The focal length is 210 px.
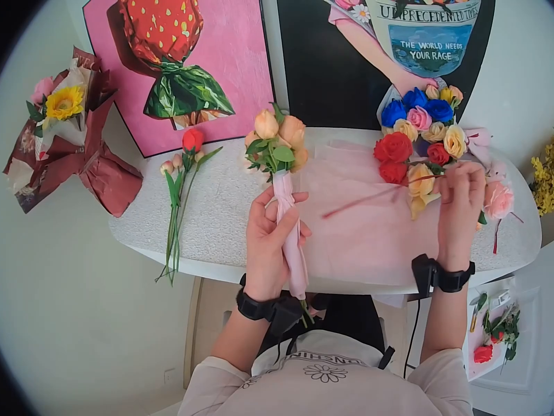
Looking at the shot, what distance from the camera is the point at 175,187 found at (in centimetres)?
45.5

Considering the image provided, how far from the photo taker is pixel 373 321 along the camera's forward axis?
544mm

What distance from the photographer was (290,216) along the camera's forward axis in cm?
28.1

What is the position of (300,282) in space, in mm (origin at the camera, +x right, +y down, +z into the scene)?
(34, 110, 301)

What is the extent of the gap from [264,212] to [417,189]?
0.885 ft

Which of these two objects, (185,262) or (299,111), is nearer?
(299,111)

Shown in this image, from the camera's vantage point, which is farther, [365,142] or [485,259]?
[365,142]

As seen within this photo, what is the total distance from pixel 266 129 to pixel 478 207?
289 mm

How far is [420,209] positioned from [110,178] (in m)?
0.710

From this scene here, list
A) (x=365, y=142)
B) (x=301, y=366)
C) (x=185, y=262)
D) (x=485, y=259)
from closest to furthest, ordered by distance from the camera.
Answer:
(x=301, y=366), (x=485, y=259), (x=365, y=142), (x=185, y=262)

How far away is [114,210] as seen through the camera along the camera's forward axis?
467 mm

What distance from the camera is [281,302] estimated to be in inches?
10.76

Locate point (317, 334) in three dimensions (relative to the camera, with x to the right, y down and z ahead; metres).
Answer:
(0.093, 0.312, 0.452)

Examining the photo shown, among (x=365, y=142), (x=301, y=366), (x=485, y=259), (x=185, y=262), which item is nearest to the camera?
(x=301, y=366)

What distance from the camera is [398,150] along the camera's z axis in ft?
1.121

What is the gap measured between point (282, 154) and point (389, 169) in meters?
0.241

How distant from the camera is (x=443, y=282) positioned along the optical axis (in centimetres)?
22.4

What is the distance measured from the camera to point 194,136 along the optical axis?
1.512 ft

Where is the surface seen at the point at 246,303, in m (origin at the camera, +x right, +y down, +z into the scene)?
(-0.043, 0.130, 0.270)

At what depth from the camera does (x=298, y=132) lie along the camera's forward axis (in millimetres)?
269

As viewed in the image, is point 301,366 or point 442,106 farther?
point 442,106

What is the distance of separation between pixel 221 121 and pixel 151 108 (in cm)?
20.2

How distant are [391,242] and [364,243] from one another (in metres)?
0.053
